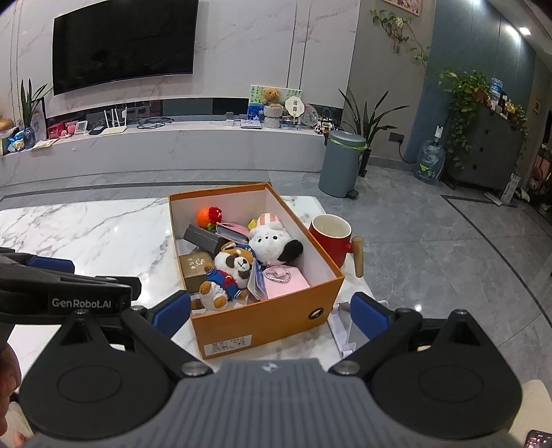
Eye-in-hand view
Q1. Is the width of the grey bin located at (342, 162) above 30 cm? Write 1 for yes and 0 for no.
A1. 0

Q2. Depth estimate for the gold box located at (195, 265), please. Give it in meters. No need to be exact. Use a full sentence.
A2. The camera sees the gold box located at (195, 265) at a depth of 0.43 m.

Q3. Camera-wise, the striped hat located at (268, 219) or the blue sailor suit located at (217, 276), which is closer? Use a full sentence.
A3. Between the striped hat located at (268, 219) and the blue sailor suit located at (217, 276), the one more in the foreground is the blue sailor suit.

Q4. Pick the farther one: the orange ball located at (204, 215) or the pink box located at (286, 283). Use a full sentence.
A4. Of the orange ball located at (204, 215) and the pink box located at (286, 283), the more distant from the viewpoint is the orange ball.

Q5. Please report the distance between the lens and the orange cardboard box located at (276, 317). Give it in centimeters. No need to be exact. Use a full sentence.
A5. Relative to the camera, the orange cardboard box located at (276, 317) sits at a depth of 34 cm.

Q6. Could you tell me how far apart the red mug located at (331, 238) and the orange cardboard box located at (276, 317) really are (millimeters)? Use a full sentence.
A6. The segment joining the red mug located at (331, 238) and the orange cardboard box located at (276, 317) has a length of 193 mm.

